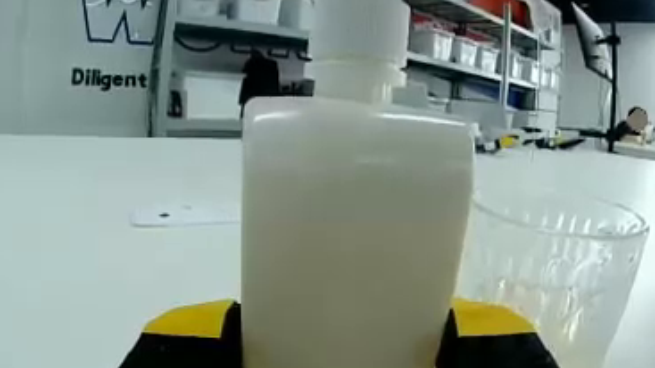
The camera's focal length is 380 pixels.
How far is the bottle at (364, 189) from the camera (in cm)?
8.9
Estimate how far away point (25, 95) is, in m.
1.784
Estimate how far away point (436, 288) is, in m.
0.088
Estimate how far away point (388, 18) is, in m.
0.100
